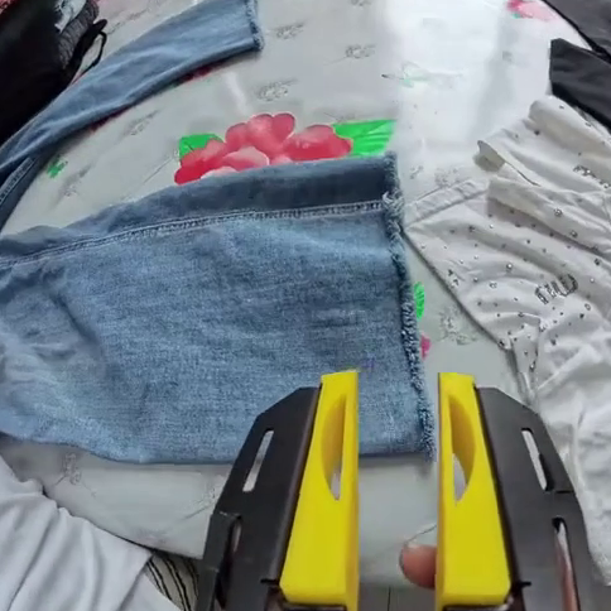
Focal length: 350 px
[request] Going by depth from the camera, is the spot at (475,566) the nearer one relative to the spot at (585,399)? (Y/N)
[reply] Y.
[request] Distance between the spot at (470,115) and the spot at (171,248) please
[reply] 342 mm.
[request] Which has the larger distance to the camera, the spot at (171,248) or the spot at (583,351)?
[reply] The spot at (171,248).
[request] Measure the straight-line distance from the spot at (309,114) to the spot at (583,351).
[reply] 369 mm.
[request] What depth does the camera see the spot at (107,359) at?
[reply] 345 mm.
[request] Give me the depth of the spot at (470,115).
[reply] 337 mm.
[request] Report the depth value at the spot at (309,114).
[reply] 383 mm.
